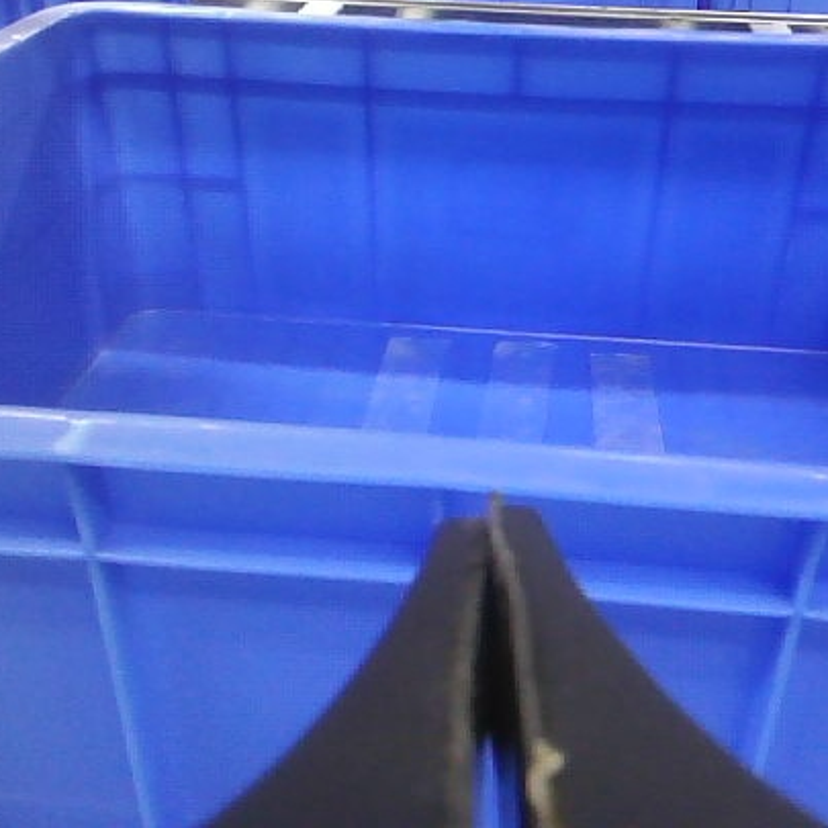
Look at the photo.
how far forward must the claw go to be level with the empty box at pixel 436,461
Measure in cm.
Approximately 6.4 cm
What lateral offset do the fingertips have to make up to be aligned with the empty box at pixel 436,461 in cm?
Left: 1.0 cm
